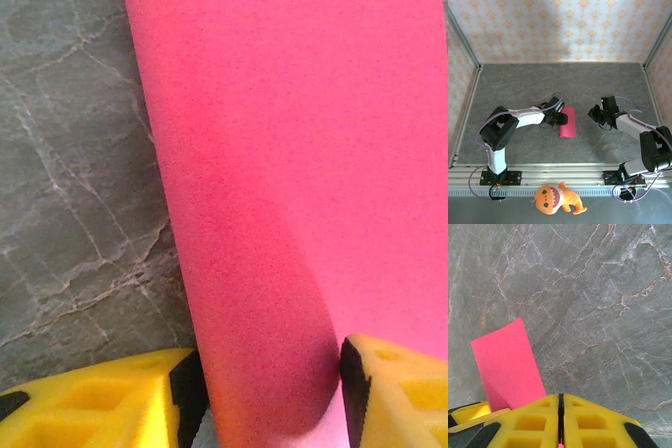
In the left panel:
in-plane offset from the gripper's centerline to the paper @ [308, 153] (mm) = right by 11 and up by 45
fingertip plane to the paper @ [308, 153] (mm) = 19
